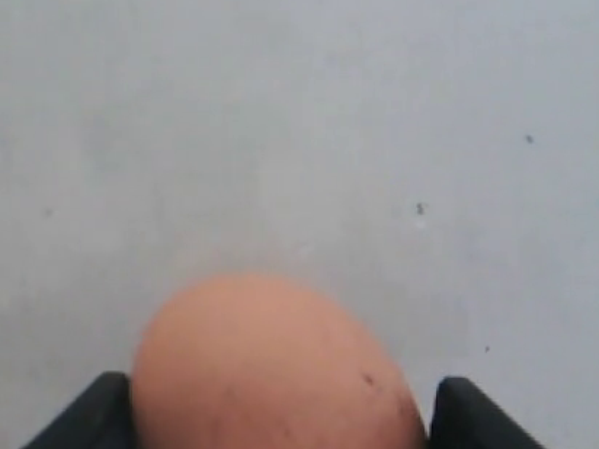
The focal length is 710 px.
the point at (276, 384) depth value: 3.9 inches
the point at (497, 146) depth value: 5.8 inches
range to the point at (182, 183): 5.5 inches
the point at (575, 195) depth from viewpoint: 5.9 inches
